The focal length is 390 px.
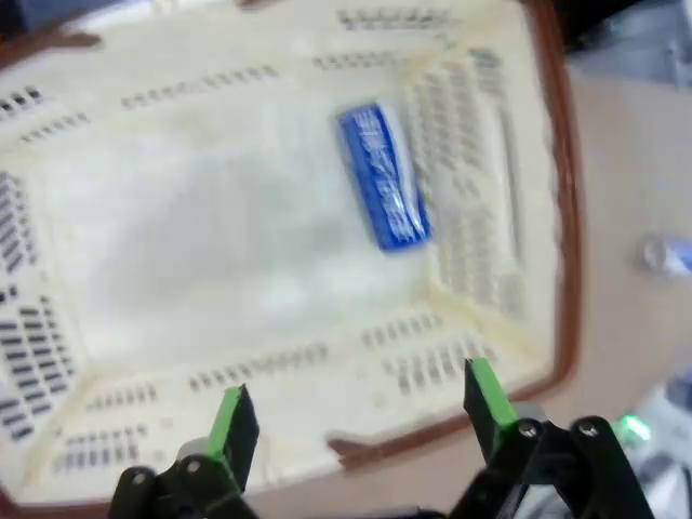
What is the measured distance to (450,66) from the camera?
259mm

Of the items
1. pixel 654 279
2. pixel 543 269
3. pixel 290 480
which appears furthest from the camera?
pixel 654 279

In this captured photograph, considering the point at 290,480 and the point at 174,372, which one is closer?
the point at 290,480

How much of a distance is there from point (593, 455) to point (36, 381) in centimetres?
34.7

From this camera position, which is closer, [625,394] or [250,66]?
[250,66]

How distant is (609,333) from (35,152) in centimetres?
75.5

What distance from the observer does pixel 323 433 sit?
0.706ft

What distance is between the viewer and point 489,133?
0.780 feet

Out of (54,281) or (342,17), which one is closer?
(342,17)

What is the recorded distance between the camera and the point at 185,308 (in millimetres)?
344

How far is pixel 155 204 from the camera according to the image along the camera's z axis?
0.320 meters

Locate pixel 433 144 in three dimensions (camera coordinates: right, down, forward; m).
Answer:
(0.074, -0.104, 0.320)

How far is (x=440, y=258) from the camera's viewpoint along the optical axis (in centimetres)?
36.1

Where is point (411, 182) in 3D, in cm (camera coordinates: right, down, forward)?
(5.4, -7.0, 31.8)

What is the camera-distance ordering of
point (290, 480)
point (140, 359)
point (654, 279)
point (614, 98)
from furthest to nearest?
1. point (654, 279)
2. point (614, 98)
3. point (140, 359)
4. point (290, 480)

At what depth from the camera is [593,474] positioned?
0.075 m

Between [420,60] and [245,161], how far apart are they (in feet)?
0.573

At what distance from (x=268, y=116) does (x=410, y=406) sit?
0.866 ft

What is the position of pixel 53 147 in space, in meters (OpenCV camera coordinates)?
(-0.272, -0.110, 0.281)

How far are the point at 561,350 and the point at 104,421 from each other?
13.26 inches

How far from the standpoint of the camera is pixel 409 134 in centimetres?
35.4

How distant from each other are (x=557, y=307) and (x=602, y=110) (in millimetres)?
384

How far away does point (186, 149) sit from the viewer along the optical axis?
0.318 meters
